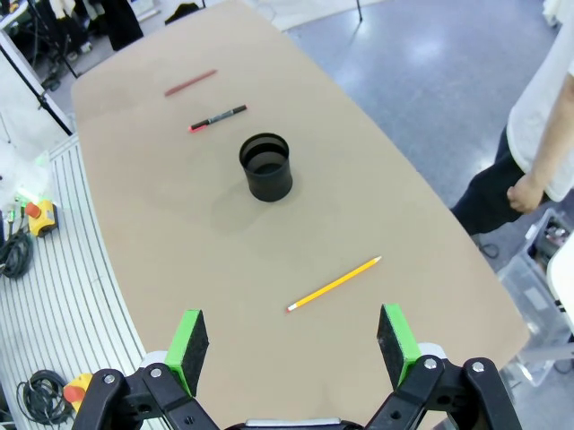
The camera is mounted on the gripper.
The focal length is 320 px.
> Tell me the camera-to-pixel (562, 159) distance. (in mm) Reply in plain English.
Maybe 565 mm.
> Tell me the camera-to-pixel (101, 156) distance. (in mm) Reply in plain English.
Maybe 667 mm.
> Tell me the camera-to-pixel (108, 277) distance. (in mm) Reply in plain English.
Maybe 698 mm.
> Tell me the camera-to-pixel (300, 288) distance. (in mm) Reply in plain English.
Maybe 531 mm.
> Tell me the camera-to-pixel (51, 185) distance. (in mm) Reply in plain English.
Maybe 812 mm.
